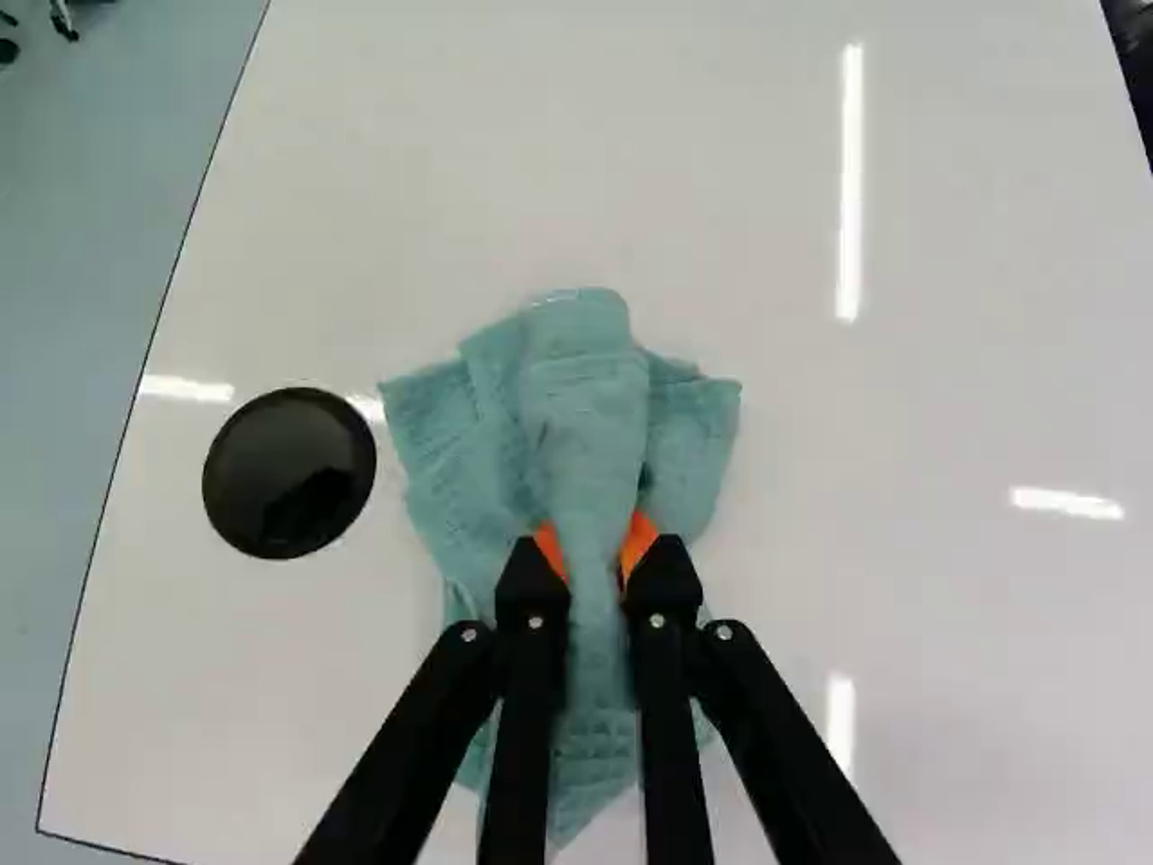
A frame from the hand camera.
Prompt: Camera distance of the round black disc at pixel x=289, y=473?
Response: 22.1 cm

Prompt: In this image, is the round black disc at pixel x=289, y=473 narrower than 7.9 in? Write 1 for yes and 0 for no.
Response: 1

